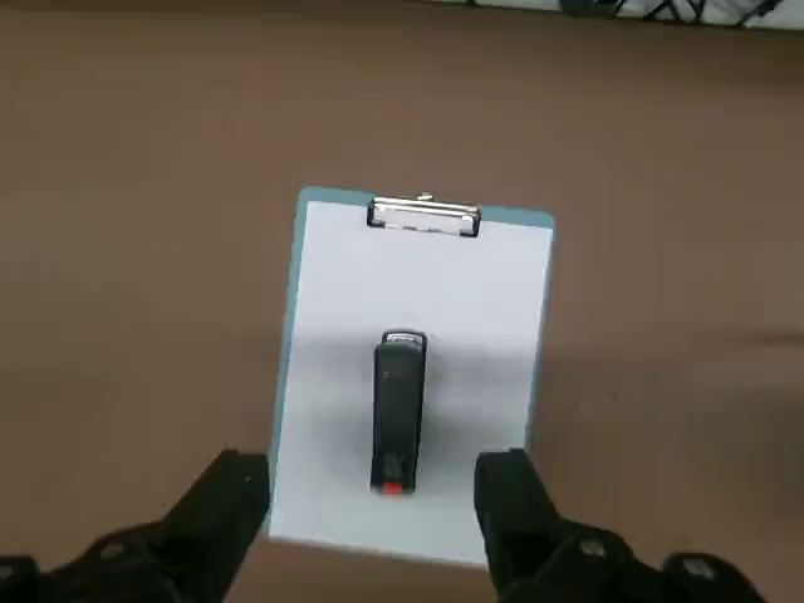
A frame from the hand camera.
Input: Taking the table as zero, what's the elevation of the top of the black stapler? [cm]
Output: About 8.8 centimeters.
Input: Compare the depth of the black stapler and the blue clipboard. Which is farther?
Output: The blue clipboard.
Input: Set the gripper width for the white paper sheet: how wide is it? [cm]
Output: About 20.9 centimeters.
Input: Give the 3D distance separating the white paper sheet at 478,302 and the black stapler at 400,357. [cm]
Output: About 11.0 centimeters.
